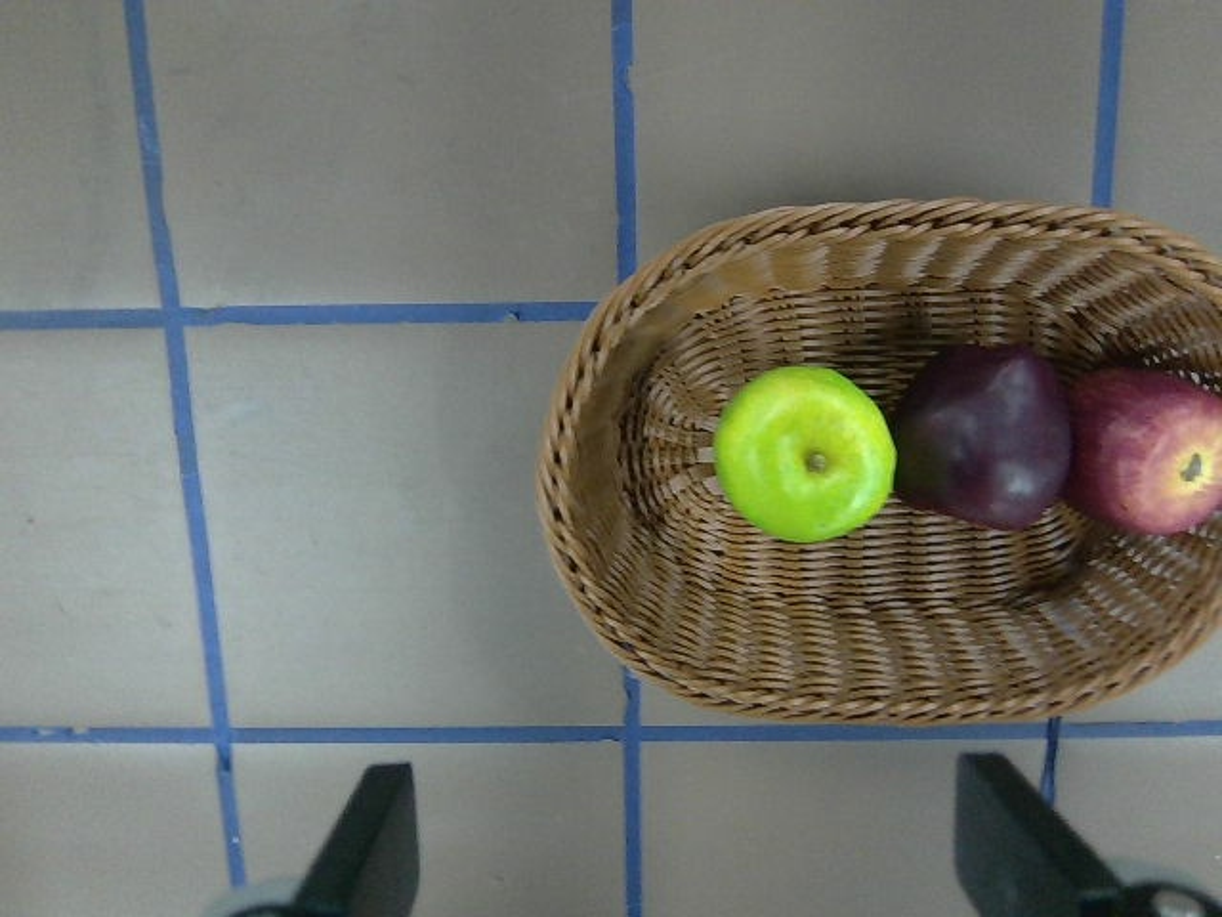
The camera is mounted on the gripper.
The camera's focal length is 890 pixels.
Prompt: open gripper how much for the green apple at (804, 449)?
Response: 79 millimeters

